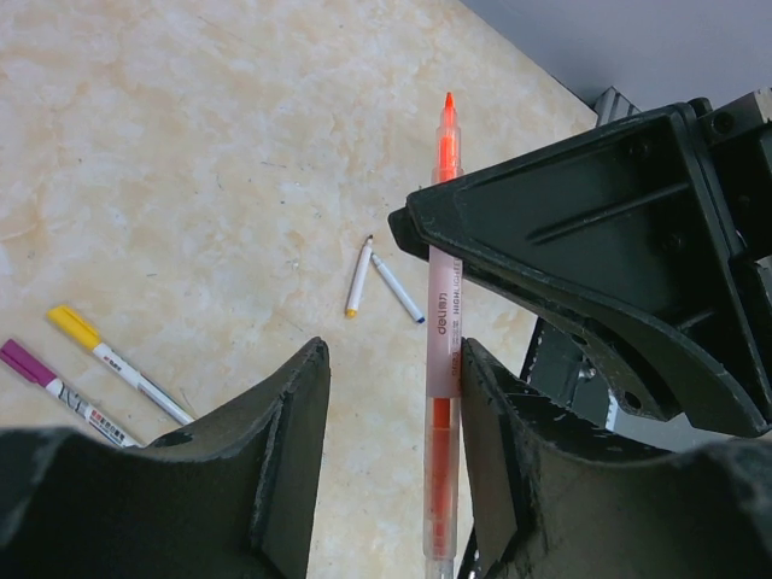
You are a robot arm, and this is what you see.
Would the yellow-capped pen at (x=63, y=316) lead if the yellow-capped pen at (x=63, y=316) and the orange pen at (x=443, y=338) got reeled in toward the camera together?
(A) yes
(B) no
B
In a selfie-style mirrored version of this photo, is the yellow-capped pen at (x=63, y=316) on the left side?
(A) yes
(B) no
B
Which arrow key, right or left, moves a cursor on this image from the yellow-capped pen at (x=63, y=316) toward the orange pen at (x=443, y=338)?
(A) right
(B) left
A
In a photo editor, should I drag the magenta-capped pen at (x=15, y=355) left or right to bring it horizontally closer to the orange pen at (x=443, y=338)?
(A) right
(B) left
A
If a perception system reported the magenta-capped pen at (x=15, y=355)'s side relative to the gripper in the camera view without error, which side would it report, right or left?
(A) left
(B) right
A
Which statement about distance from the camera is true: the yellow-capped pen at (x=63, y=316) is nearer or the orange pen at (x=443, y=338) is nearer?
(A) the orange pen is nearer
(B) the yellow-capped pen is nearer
A
